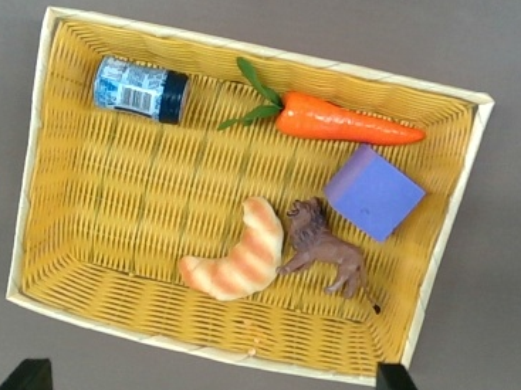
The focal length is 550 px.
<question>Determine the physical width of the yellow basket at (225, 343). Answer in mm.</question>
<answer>331 mm</answer>
